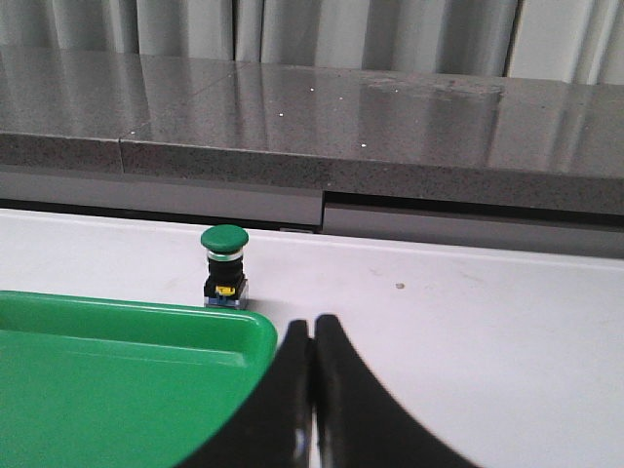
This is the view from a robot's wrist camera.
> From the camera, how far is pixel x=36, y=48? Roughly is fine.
Looks like 1022 mm.
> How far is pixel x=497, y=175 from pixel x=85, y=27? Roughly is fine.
About 932 mm.
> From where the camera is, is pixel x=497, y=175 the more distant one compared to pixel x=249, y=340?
Yes.
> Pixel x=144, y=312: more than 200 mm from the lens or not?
Yes.
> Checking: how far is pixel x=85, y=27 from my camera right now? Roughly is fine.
It's 1031 mm away.
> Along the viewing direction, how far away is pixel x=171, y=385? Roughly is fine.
Around 340 mm.
